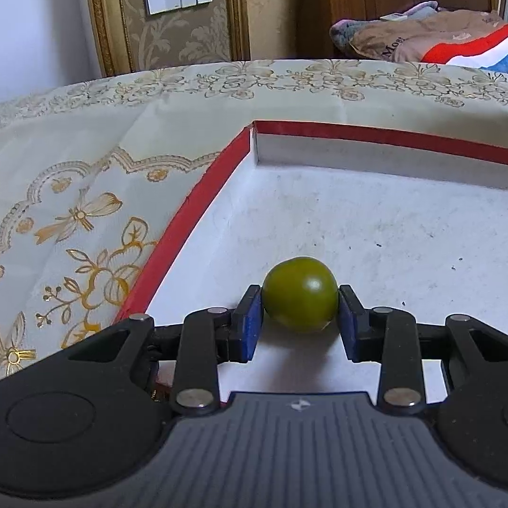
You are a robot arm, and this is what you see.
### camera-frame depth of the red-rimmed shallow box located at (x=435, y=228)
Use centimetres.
21.5cm

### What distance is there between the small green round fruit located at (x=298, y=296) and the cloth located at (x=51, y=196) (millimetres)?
241mm

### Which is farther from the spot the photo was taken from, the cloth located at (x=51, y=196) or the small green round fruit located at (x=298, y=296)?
the cloth

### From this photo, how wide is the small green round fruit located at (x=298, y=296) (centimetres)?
3.1cm

